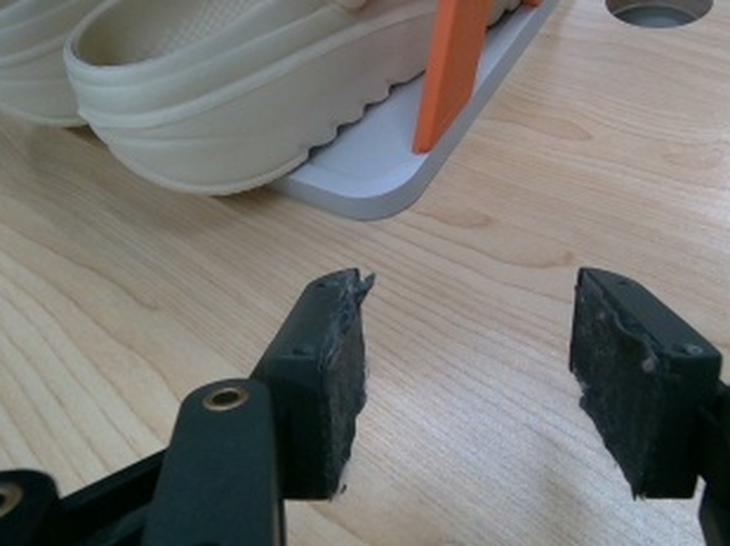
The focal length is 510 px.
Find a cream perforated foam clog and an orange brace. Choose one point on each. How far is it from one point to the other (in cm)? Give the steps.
Cream perforated foam clog: pixel (222, 83), depth ≈ 16.6 cm
Orange brace: pixel (455, 52), depth ≈ 18.5 cm
Difference across the image ≈ 7.9 cm
Depth difference = 18.5 − 16.6 = 1.9 cm
Distance = √(difference across the image² + depth difference²) = √(7.9² + 1.9²) = 8.1 cm
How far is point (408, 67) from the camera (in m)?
0.21
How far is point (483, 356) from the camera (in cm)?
16.0
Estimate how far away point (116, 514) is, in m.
0.06
